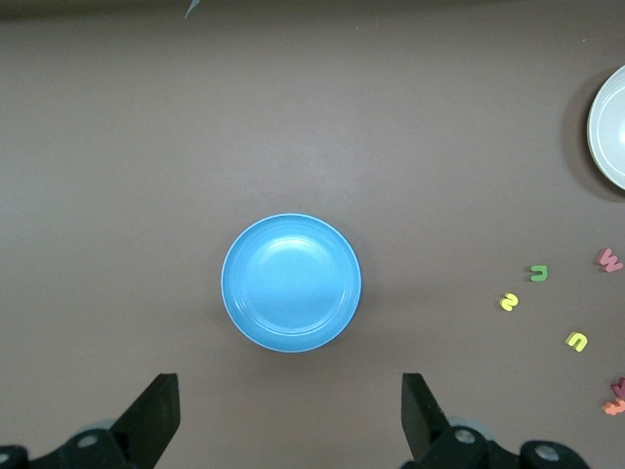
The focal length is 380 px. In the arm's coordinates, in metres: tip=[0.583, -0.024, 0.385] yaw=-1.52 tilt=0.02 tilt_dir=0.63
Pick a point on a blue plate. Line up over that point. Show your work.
Blue plate: at (291, 283)
Going straight down, the gripper lands at: (311, 262)
Gap right in the image ≈ -0.031 m
Gap up in the image ≈ -0.030 m
Image right, in the arm's axes = (cos(yaw), sin(yaw)) = (cos(-1.52), sin(-1.52)) = (0.051, -0.999)
Image up, in the arm's axes = (-sin(yaw), cos(yaw)) = (0.999, 0.051)
Move = gap right × image right + gap up × image up = -0.031 × (0.051, -0.999) + (-0.030) × (0.999, 0.051) = (-0.032, 0.029) m
Goal = tip + move = (0.583, -0.024) + (-0.032, 0.029) = (0.551, 0.005) m
Length of the move = √((-0.032)² + 0.029²) = 0.043 m
Lined up to begin with (within 0.02 m)? 0.043 ≥ 0.02, so no
